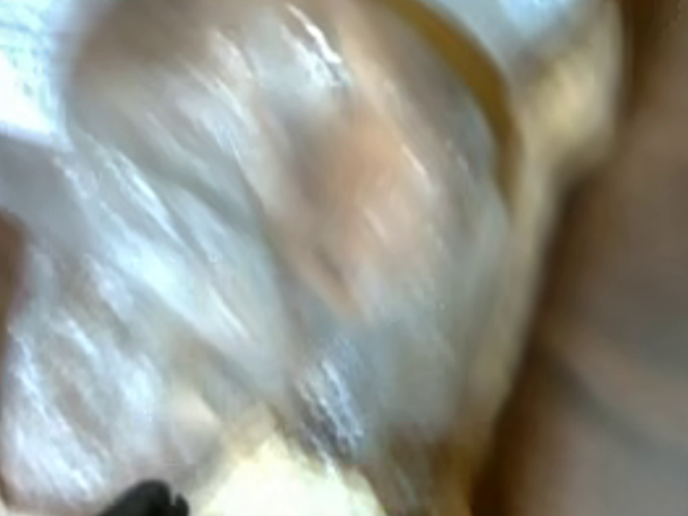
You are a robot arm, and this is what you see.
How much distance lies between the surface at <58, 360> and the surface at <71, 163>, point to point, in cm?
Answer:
about 3.7 cm
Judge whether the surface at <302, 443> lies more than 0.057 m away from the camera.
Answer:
yes
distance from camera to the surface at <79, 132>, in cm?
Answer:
about 13.8 cm
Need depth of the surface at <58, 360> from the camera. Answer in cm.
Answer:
about 15.7 cm
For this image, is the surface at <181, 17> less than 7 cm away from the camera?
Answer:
no
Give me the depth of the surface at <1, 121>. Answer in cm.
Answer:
about 14.6 cm
